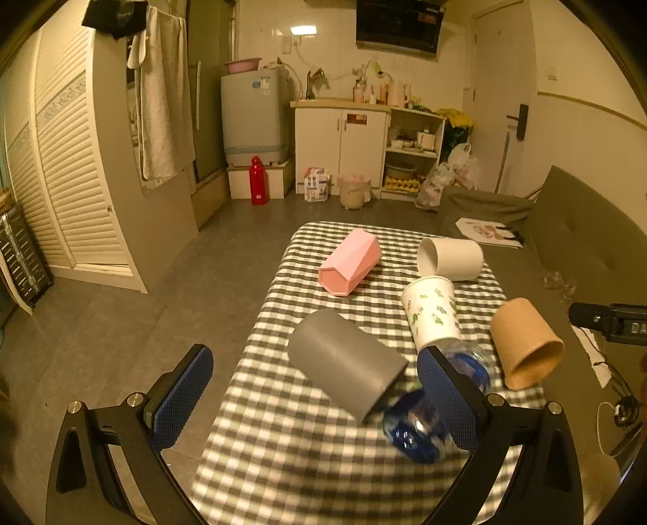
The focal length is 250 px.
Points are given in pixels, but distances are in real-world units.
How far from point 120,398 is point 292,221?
141.5 cm

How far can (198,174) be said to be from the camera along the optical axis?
148.0cm

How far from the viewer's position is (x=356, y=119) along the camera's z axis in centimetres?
157.5

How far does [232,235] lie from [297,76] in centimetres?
156.4

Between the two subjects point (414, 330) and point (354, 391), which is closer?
point (354, 391)

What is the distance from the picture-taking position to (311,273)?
0.383 m

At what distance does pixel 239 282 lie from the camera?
114.4 cm

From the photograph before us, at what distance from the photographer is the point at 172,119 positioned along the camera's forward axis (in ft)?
3.085

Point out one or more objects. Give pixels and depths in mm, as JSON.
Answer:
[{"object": "pink faceted cup", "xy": [350, 263], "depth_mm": 327}, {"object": "red bottle", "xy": [258, 182], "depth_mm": 1752}, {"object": "plain white cup", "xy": [451, 259], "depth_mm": 329}, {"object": "worktop", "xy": [283, 452], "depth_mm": 181}]

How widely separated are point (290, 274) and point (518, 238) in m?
1.171

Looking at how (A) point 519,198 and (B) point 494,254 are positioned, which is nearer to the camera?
(B) point 494,254

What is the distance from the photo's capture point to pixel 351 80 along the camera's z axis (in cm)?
165.5

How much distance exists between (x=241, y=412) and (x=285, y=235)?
132.9 cm

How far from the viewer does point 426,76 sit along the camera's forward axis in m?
1.494

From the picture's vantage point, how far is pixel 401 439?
0.553 feet

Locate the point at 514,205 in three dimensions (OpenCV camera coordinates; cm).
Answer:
(103.2, -36.7, 93.6)

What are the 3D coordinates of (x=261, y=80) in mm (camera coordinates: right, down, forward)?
(-374, -1388, 1333)

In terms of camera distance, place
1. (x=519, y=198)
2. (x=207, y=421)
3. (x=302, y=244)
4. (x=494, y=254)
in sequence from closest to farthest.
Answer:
(x=302, y=244) → (x=207, y=421) → (x=494, y=254) → (x=519, y=198)
